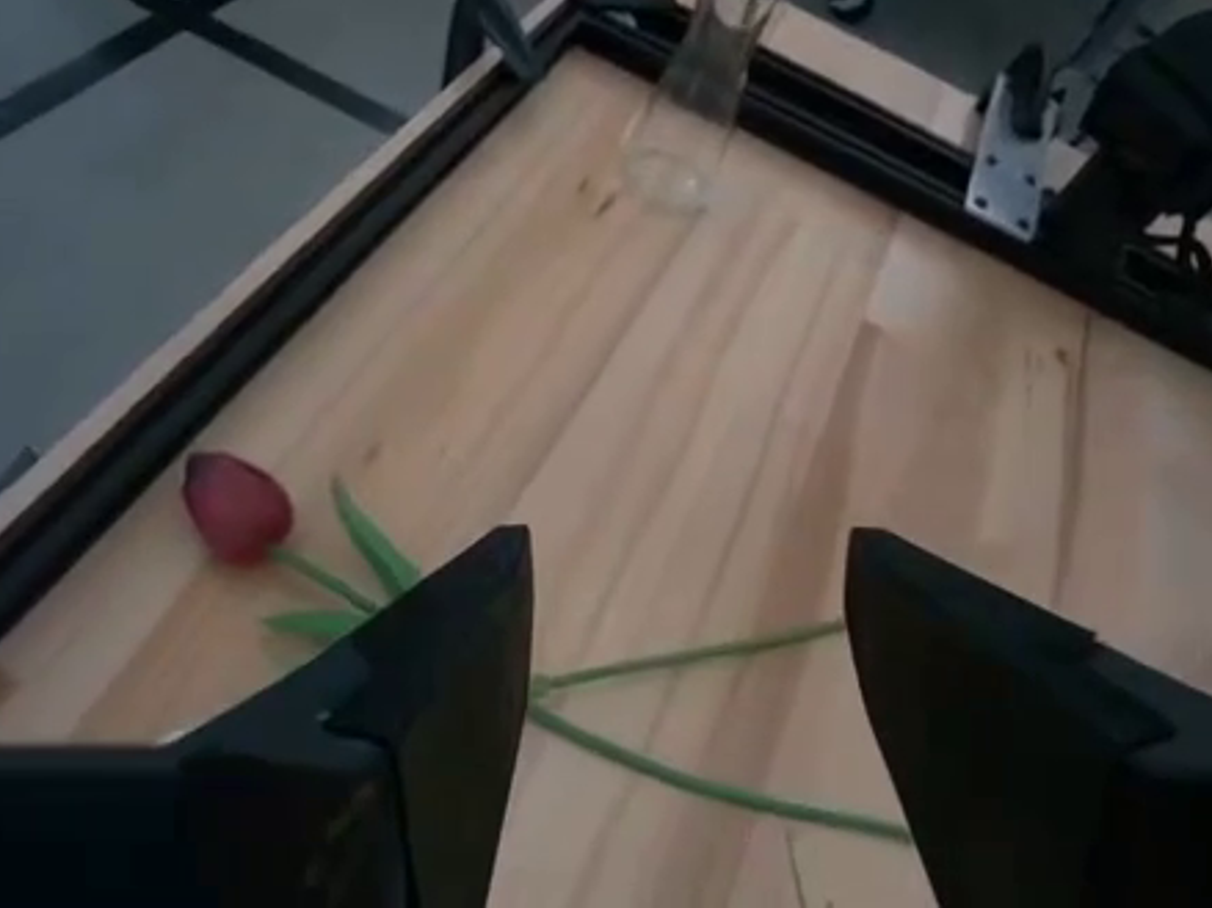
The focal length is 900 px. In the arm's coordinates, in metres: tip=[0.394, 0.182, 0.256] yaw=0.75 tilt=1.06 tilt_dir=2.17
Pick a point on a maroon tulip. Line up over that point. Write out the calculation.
Maroon tulip: pixel (236, 506)
Spot straight below the gripper: below the picture
Offset right in the picture ≈ -0.105 m
Offset up in the picture ≈ 0.134 m
Picture right, in the arm's axes = (cos(yaw), sin(yaw)) = (cos(0.75), sin(0.75)) = (0.732, 0.682)
Picture up, in the arm's axes = (-sin(yaw), cos(yaw)) = (-0.682, 0.732)
Move = offset right × picture right + offset up × picture up = -0.105 × (0.732, 0.682) + 0.134 × (-0.682, 0.732) = (-0.168, 0.026) m
Goal = tip + move = (0.394, 0.182) + (-0.168, 0.026) = (0.226, 0.208) m
Length of the move = √((-0.168)² + 0.026²) = 0.170 m
Lined up before the move (within 0.02 m)? 0.170 ≥ 0.02, so no
